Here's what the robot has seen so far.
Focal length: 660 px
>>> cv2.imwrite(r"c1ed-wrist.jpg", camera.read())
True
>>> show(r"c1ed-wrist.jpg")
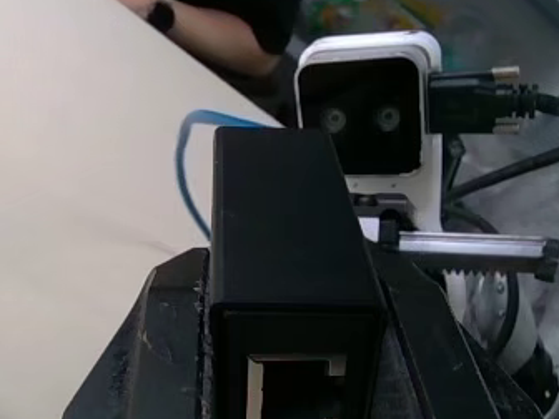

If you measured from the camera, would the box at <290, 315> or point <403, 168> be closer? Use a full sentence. Comparing the box at <290, 315> with point <403, 168>, the nearer to the camera is the box at <290, 315>.
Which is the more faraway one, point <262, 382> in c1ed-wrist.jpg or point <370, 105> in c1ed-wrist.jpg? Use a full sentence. Checking point <262, 382> in c1ed-wrist.jpg against point <370, 105> in c1ed-wrist.jpg, the farther from the camera turns out to be point <370, 105> in c1ed-wrist.jpg.
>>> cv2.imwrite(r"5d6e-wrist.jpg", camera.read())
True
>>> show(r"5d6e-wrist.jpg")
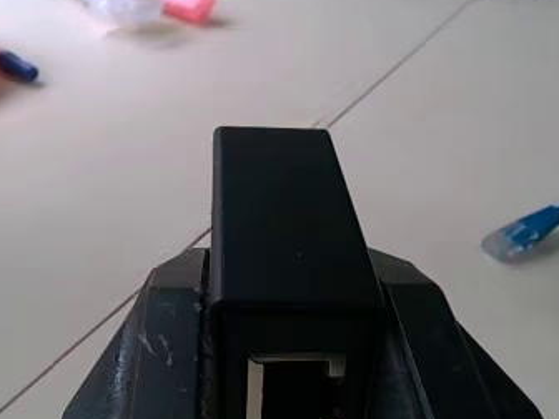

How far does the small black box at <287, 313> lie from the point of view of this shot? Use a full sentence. The distance between the camera and the small black box at <287, 313> comes out to 68 mm.
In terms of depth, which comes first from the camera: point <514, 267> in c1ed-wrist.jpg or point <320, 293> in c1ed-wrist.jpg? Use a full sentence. Between point <514, 267> in c1ed-wrist.jpg and point <320, 293> in c1ed-wrist.jpg, the lens is nearest to point <320, 293> in c1ed-wrist.jpg.
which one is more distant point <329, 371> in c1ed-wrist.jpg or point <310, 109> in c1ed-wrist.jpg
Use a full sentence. From the camera's viewpoint, the farther of point <329, 371> in c1ed-wrist.jpg and point <310, 109> in c1ed-wrist.jpg is point <310, 109> in c1ed-wrist.jpg.
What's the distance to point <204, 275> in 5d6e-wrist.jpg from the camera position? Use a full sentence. Looking through the camera, point <204, 275> in 5d6e-wrist.jpg is about 77 mm away.
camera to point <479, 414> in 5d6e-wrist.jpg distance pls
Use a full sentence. From the lens, point <479, 414> in 5d6e-wrist.jpg is about 63 mm away.
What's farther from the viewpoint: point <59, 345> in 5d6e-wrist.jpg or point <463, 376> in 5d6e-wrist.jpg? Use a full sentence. Of point <59, 345> in 5d6e-wrist.jpg and point <463, 376> in 5d6e-wrist.jpg, the one with the larger depth is point <59, 345> in 5d6e-wrist.jpg.
